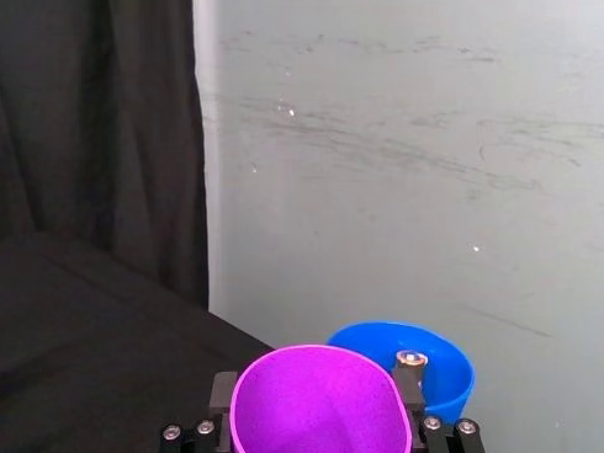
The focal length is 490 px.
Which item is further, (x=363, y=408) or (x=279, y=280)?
(x=279, y=280)

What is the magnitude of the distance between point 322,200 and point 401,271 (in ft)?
0.556

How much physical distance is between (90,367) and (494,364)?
524 mm

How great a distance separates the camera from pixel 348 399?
0.162 meters

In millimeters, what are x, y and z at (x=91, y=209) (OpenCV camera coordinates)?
(-366, -29, 827)

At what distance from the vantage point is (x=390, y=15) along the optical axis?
62.9cm

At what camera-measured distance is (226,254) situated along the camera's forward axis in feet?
3.279

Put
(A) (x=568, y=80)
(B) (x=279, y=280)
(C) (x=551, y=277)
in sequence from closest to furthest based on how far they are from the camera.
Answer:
(A) (x=568, y=80) < (C) (x=551, y=277) < (B) (x=279, y=280)

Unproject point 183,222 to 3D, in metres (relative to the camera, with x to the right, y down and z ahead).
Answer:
(-0.225, -0.008, 0.907)

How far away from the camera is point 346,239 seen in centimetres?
78.3

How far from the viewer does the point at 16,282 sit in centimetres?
61.7

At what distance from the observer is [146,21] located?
2.507 ft

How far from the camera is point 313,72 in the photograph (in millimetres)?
729

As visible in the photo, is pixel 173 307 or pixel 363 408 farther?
pixel 173 307

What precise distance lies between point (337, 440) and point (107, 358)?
0.383m

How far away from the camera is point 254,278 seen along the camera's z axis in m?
0.966

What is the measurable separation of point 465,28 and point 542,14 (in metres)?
0.083

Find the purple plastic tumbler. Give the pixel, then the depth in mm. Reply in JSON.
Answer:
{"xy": [314, 422], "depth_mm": 166}
